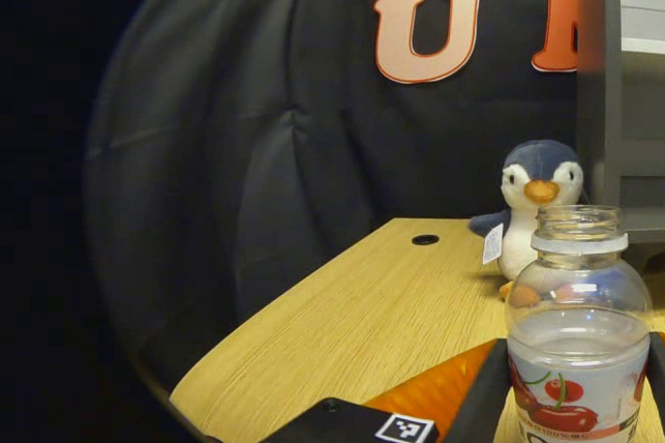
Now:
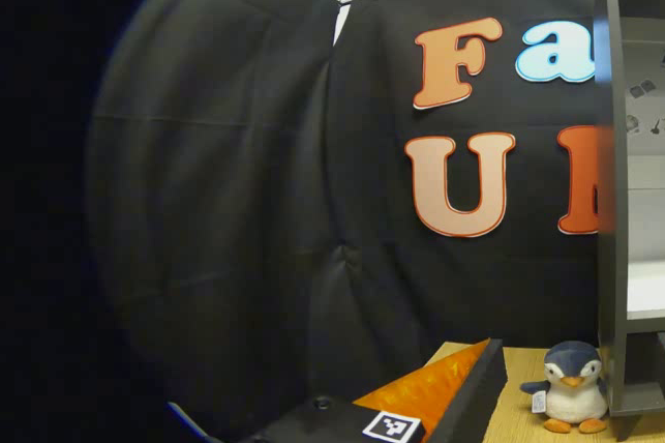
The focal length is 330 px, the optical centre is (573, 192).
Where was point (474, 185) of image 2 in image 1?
[442, 28]
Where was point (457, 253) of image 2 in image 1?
[416, 105]
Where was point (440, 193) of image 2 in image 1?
[404, 40]
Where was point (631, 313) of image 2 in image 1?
[625, 42]
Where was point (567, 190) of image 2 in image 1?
[544, 28]
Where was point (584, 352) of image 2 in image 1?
[559, 150]
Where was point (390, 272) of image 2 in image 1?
[341, 140]
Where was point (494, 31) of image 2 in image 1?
out of view
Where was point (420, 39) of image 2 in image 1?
out of view
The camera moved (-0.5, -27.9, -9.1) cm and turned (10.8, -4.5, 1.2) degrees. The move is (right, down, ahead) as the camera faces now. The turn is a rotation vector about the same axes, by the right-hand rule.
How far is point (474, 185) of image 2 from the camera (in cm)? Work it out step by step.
Match in image 1: (442, 28)
Lens distortion: too large to triangulate
Depth ≈ 85.9 cm
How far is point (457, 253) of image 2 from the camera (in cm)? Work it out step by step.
Match in image 1: (416, 105)
Lens distortion: too large to triangulate
Depth ≈ 85.8 cm
